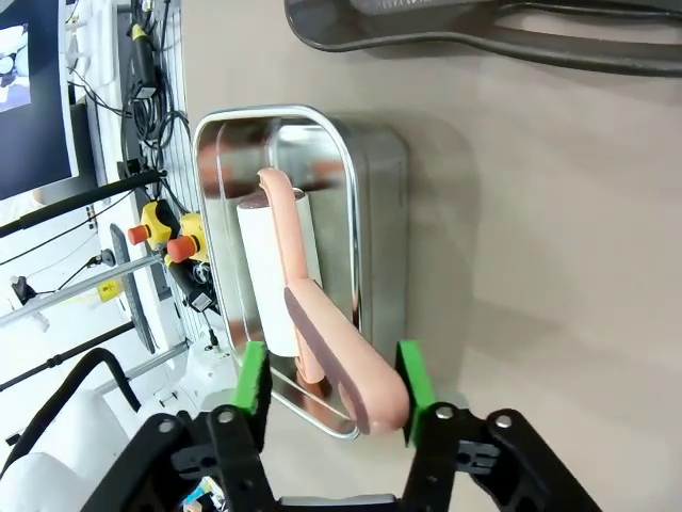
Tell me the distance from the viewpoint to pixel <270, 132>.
23.2 cm

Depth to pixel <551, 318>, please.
16.3 cm

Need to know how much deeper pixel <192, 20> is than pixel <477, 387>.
6.3 cm

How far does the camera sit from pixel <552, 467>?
7.7 cm

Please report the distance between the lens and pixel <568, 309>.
15.5 cm

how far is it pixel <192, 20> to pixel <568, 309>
34.5 cm

